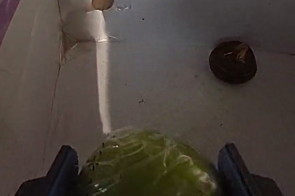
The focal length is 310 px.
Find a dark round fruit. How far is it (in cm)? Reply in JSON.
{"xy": [232, 62], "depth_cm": 25.1}
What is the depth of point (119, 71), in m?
0.26
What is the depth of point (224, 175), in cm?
10.8
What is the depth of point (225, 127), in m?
0.24
